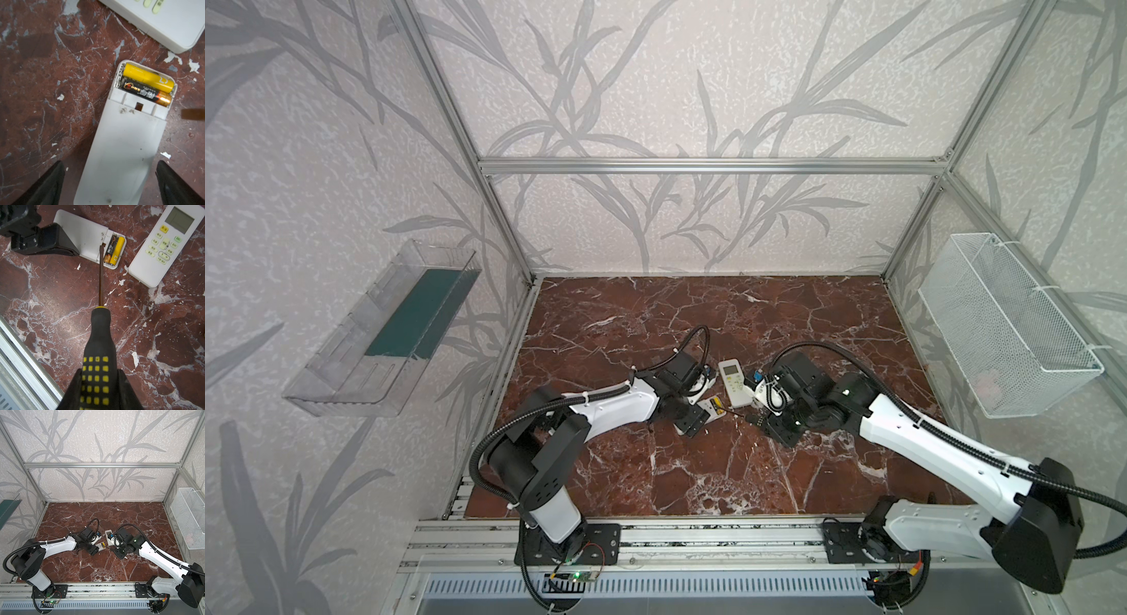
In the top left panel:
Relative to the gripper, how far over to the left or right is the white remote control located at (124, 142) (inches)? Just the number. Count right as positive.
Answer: 0.5
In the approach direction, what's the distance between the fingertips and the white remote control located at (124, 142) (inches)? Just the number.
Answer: 0.3
